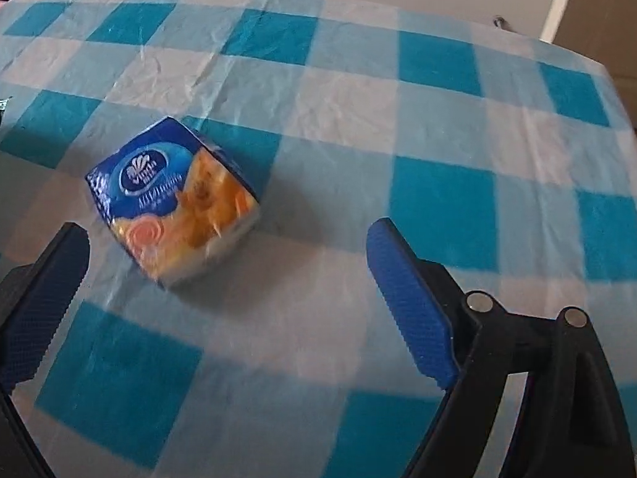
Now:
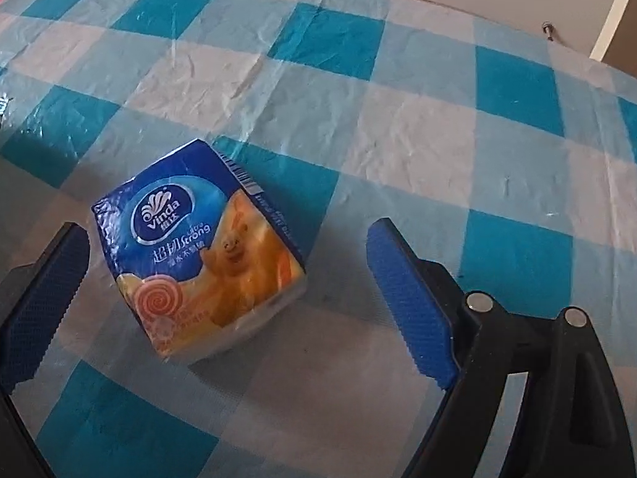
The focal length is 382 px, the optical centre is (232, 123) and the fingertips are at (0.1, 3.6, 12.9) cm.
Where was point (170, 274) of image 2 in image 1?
[153, 212]
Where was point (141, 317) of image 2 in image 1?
[132, 250]
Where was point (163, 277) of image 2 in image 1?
[148, 216]
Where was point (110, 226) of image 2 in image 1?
[102, 186]
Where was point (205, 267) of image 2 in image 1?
[180, 204]
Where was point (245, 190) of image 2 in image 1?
[207, 148]
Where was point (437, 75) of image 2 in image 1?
[362, 56]
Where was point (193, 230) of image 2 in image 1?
[169, 179]
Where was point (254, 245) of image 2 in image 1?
[216, 185]
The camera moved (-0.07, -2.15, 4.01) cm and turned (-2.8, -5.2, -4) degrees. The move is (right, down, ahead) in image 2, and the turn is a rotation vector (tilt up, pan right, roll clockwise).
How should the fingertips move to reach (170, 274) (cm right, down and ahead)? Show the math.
Same point in image 1: (153, 212)
Lens distortion: too large to triangulate
Estimated depth ≈ 11.6 cm
Right of the camera ≈ -2.0 cm
Down from the camera ≈ 4.9 cm
From the fingertips = (right, down, depth) − fingertips = (-2.0, 4.9, 11.6) − (0.1, 3.6, 12.9) = (-2.1, 1.3, -1.3) cm
Is that point where the fingertips would close? maybe
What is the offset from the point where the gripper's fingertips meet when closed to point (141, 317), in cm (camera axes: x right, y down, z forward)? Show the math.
Same point in image 1: (132, 250)
Lens distortion: too large to triangulate
Estimated depth ≈ 11.0 cm
Right of the camera ≈ -3.0 cm
Down from the camera ≈ 6.3 cm
From the fingertips = (right, down, depth) − fingertips = (-3.0, 6.3, 11.0) − (0.1, 3.6, 12.9) = (-3.1, 2.7, -1.9) cm
Is that point where the fingertips would close? no
